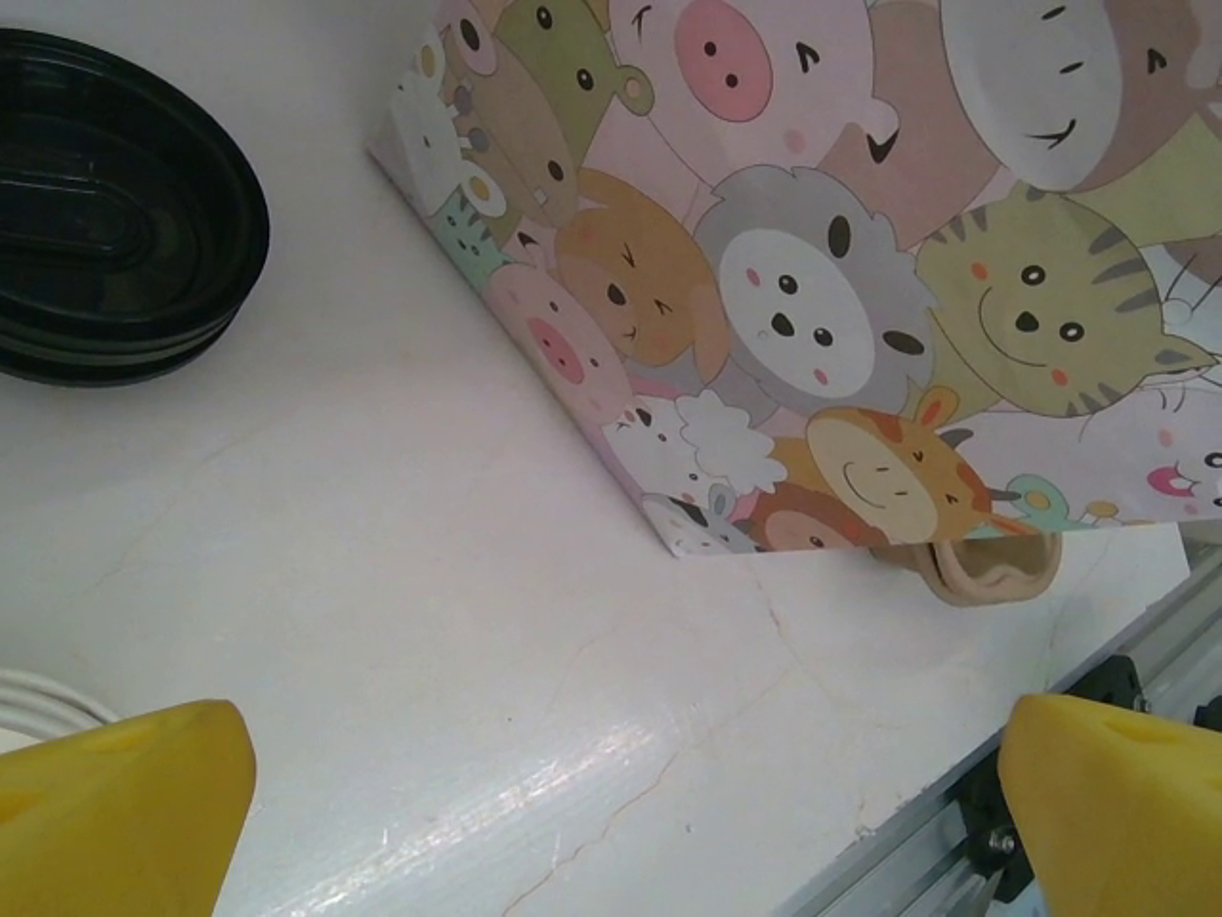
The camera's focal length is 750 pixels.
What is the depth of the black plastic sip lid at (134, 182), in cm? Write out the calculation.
Actual size: about 9.0 cm
Opposite edges: (134, 65), (134, 381)
Size in the image = 381 - 65 = 316 px
Distance = focal length * actual size / size in the image = 750 * 9.0 / 316 = 21.4 cm
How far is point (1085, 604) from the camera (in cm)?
50.1
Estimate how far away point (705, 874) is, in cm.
31.5
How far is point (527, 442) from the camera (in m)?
0.300
